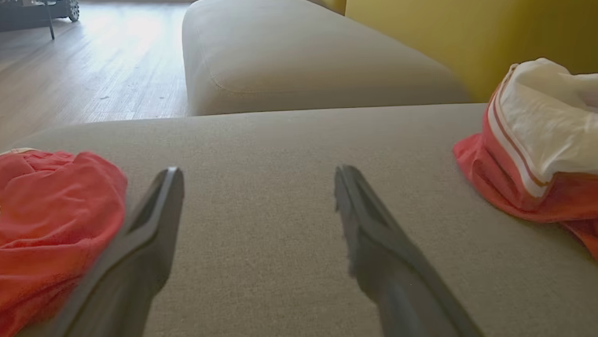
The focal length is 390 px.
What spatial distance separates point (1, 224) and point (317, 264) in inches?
8.85

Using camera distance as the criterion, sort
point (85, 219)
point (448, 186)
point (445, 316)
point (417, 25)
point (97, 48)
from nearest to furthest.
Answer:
point (445, 316), point (85, 219), point (448, 186), point (417, 25), point (97, 48)

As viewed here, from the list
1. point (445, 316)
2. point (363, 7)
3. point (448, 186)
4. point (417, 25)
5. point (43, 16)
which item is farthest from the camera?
point (43, 16)

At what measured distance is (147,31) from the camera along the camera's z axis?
2449mm

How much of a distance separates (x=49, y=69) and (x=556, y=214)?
1996 millimetres

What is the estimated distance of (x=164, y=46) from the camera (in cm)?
213.1

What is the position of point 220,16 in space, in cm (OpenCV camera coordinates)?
(-24.5, -47.5, 116.4)

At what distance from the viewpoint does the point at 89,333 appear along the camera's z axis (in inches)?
2.40

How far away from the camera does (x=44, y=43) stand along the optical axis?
2.06 m

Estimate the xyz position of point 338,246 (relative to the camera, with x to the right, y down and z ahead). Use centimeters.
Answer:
(2.9, 5.8, 29.8)

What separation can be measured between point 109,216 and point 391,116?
0.38 meters

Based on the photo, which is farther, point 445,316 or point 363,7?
point 363,7

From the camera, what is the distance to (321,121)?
0.49 meters

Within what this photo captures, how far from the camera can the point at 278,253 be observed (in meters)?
0.29

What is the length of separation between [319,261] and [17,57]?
2.21m

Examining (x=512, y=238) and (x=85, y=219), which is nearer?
(x=85, y=219)

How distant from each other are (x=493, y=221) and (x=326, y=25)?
3.030ft

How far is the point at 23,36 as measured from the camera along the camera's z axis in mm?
2155

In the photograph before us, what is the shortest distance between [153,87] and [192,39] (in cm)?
57.6

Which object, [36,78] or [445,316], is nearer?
[445,316]

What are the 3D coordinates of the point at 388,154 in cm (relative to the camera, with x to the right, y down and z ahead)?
(9.3, -1.5, 41.7)

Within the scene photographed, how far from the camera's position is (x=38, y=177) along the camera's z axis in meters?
0.27

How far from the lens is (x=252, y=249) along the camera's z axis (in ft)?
0.94
